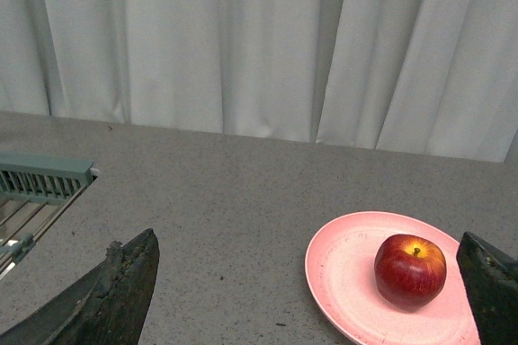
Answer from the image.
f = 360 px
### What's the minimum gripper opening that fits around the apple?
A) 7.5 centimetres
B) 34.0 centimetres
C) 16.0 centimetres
A

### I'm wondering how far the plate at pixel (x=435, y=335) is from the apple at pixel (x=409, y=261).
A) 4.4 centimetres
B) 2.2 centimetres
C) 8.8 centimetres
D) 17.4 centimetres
C

